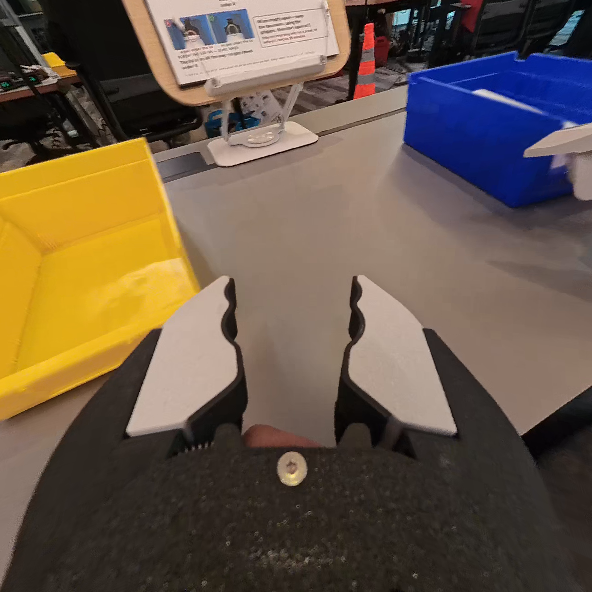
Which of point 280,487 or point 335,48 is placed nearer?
point 280,487

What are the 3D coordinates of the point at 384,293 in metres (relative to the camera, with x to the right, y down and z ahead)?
(0.039, -0.001, 0.109)

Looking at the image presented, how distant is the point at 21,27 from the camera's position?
11.281ft

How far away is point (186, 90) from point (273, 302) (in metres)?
0.373

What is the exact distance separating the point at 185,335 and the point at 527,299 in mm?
300

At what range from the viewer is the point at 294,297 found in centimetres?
26.8

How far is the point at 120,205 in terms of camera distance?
37.5 cm

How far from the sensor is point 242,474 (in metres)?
0.048

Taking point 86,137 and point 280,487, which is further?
point 86,137

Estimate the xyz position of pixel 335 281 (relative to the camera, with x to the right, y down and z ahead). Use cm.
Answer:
(4.3, -1.6, 27.7)

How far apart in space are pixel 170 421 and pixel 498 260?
0.336 meters

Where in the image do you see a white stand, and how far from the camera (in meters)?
(262, 144), 0.536 meters

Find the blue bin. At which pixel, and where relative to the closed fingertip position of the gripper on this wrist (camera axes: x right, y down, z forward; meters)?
(474, 141), offset (0.251, -0.207, 0.204)

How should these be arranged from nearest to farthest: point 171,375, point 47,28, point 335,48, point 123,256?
point 171,375 → point 123,256 → point 335,48 → point 47,28

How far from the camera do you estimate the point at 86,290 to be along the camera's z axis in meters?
0.306

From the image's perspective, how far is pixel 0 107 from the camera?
1613 millimetres

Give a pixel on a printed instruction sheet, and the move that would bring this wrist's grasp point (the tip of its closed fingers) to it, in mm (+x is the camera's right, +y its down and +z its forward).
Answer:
(243, 35), offset (-80, -397, 245)

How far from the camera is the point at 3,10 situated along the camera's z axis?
10.424ft

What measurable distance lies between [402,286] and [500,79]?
1.689 ft

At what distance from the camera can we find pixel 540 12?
2.226m
